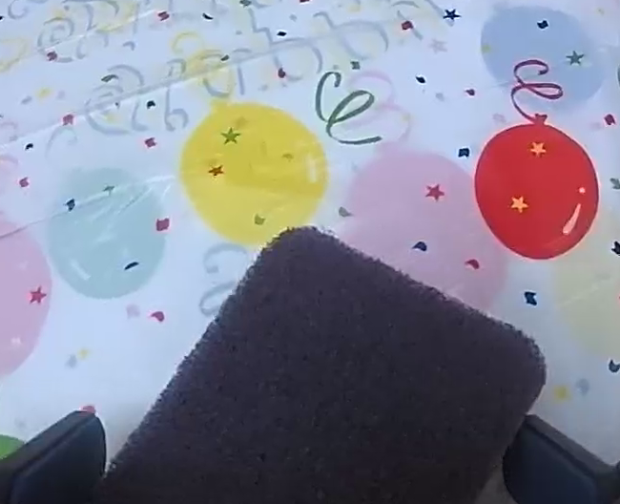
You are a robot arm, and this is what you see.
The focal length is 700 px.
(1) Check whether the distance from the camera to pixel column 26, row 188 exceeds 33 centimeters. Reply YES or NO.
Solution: NO.
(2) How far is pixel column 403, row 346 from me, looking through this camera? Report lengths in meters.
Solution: 0.147
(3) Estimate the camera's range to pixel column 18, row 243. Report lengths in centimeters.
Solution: 19.8
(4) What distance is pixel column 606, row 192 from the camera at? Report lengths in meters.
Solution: 0.189
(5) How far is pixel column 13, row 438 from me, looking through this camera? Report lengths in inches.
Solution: 6.8
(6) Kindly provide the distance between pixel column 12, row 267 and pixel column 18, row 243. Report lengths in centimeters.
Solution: 0.8
